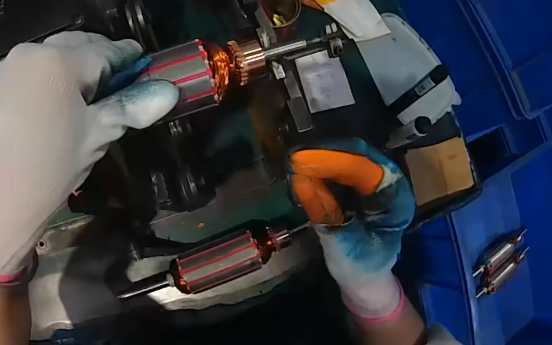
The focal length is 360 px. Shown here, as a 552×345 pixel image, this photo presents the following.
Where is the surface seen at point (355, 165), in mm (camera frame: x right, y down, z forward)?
(45, -3, 196)

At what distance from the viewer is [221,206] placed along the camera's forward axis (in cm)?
39.1

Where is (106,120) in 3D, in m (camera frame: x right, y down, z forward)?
(-0.086, -0.026, 0.166)

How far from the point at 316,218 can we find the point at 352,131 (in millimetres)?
225

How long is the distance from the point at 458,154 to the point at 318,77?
21.4 cm

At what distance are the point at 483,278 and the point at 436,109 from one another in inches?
18.35

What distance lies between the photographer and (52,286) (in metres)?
0.354

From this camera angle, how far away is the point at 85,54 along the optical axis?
14.7cm

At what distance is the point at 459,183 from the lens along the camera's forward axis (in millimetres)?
425

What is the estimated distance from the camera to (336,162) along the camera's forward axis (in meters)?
0.196

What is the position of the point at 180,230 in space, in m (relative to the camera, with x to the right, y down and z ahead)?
(-0.105, 0.066, 0.389)

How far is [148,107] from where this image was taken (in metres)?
0.183

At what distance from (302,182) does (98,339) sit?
0.358 meters

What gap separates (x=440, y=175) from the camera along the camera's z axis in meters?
0.421

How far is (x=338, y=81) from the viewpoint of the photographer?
1.306 ft

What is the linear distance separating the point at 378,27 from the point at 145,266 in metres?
0.416

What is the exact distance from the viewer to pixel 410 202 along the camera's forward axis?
0.210 metres
